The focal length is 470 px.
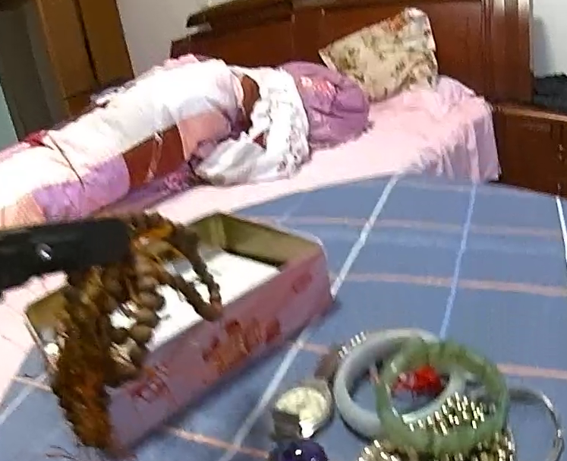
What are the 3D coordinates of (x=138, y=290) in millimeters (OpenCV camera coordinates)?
(-55, 21, 171)

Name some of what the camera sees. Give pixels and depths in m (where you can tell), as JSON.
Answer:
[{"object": "round-faced watch", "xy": [303, 407], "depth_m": 0.244}, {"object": "pale grey bangle", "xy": [359, 367]}, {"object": "thin silver hoop", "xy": [549, 441]}, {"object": "smooth translucent green bangle", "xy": [447, 384]}]

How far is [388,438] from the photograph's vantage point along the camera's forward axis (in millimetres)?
201

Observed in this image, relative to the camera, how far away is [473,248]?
36.9 centimetres

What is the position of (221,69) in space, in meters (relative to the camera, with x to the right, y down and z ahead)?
(-0.170, -0.452, 1.230)

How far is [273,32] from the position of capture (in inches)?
88.39

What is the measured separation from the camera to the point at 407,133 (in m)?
1.348

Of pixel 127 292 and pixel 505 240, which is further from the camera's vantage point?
pixel 505 240

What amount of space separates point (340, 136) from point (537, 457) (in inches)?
47.34

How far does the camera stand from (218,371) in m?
0.279

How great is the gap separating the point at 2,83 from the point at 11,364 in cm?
337.1

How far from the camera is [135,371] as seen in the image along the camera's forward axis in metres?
0.161

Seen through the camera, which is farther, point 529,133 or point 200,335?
point 529,133

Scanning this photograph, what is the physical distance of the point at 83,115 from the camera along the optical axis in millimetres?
1106

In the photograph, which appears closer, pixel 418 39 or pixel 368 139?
pixel 368 139

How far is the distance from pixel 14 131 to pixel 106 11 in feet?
3.883

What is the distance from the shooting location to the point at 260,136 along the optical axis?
117.4 centimetres

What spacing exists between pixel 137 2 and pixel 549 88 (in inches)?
104.79
